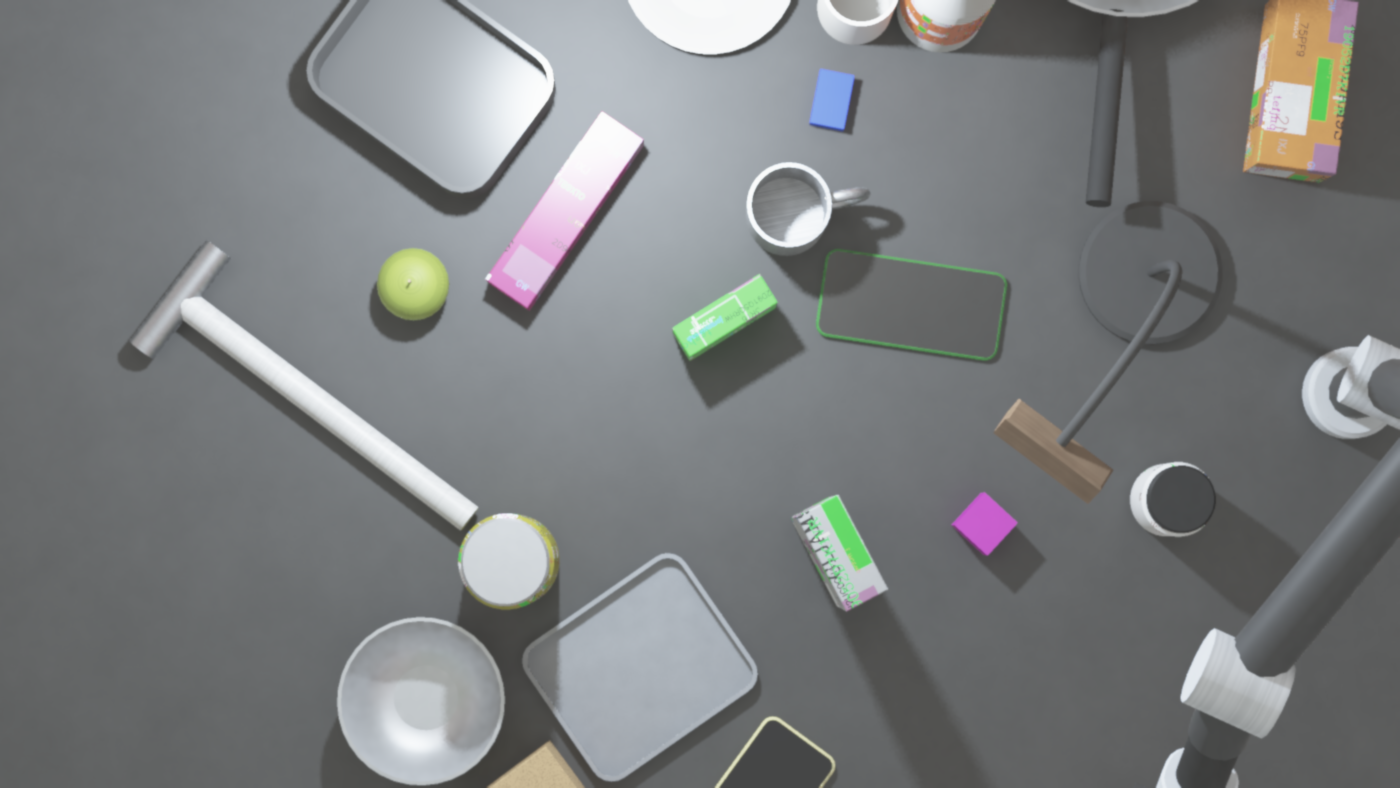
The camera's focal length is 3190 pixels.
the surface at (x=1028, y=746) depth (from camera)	275 cm
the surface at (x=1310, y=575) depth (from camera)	232 cm
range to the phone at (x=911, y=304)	276 cm
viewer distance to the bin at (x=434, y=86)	277 cm
